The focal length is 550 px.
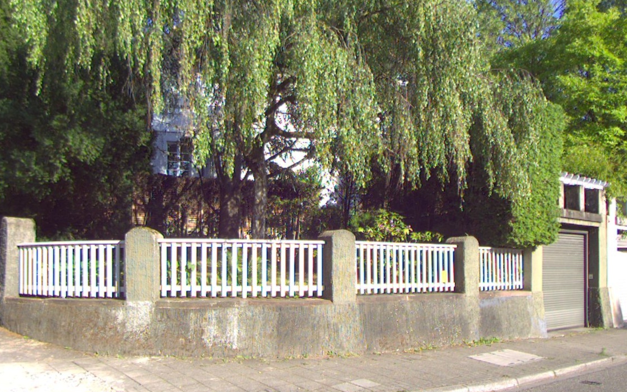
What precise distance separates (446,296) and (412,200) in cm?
493

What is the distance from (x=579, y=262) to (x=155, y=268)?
35.5 feet

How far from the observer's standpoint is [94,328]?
741 centimetres

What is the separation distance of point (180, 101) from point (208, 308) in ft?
9.09

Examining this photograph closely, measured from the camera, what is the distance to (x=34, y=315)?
7.72 meters

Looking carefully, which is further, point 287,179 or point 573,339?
point 287,179

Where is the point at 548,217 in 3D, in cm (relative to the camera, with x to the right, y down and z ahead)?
(464, 43, 1114)

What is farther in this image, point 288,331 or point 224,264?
point 224,264

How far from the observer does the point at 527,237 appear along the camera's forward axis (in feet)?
35.8

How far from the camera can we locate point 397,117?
7863mm

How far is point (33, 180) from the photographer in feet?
30.9

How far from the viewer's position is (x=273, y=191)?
852 inches

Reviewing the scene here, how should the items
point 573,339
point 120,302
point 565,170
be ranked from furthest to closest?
1. point 565,170
2. point 573,339
3. point 120,302

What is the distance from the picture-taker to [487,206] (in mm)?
10901

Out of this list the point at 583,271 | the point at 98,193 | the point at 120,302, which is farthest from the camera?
the point at 583,271

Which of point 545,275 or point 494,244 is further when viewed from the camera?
point 545,275

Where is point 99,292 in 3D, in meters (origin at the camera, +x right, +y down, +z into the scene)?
(-3.23, 1.39, 7.98)

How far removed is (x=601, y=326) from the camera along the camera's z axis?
1273 centimetres

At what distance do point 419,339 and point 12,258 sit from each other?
6.82 metres

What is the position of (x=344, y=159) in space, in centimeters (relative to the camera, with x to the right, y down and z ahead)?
(35, -41, 661)

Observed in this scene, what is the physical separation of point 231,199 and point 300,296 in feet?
27.5

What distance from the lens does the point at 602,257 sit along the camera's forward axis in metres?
14.0

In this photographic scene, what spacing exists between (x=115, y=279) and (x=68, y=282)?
2.54 ft
